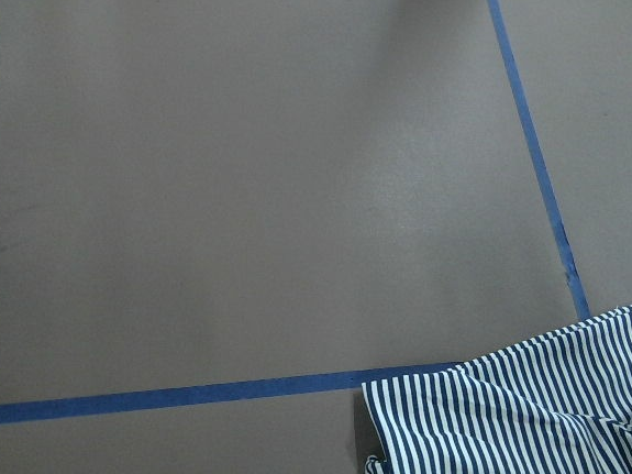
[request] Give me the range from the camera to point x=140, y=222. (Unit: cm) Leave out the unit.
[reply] 32.2
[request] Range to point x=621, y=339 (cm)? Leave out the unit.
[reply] 34.1
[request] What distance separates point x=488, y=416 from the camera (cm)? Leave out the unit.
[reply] 31.0
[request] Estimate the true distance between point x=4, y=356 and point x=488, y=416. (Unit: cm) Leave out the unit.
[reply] 28.1
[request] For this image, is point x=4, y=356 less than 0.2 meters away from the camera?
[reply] no
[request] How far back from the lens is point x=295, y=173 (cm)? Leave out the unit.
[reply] 35.1
